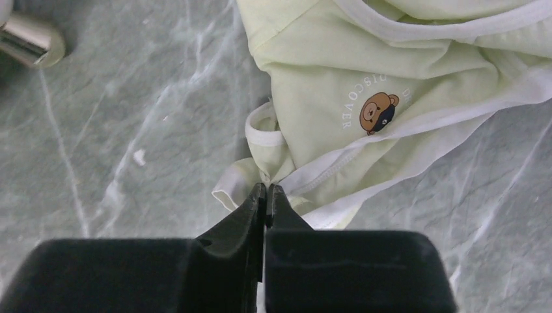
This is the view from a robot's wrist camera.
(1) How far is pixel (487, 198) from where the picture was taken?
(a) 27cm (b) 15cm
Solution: b
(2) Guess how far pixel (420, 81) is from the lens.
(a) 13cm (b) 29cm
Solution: a
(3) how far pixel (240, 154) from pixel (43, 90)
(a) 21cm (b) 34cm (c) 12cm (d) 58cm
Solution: c
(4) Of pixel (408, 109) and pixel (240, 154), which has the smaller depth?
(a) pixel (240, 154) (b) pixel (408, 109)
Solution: b
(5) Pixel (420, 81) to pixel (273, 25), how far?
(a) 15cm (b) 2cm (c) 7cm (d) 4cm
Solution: c
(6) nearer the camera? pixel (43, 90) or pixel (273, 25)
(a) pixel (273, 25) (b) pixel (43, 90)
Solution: a
